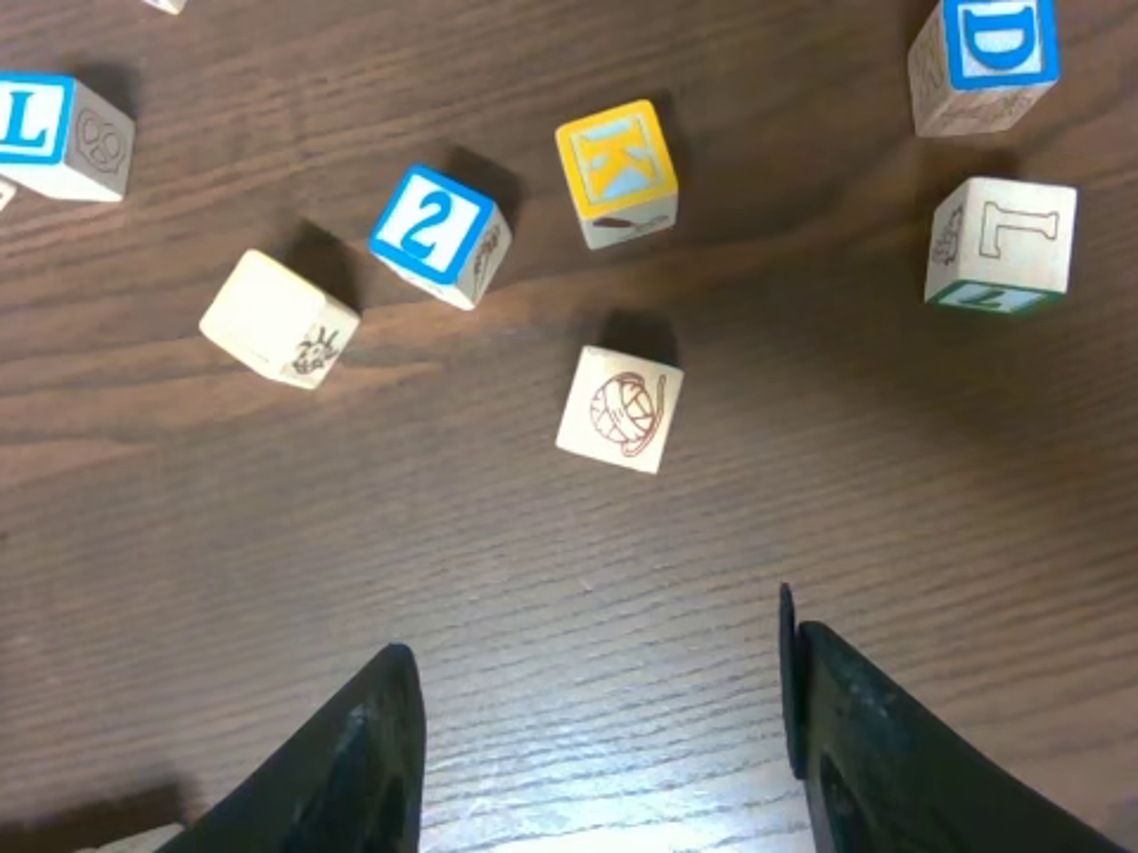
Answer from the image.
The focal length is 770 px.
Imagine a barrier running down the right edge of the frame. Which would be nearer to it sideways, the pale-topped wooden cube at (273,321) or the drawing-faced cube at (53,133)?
the pale-topped wooden cube
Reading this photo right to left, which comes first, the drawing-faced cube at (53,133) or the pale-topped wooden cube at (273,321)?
the pale-topped wooden cube
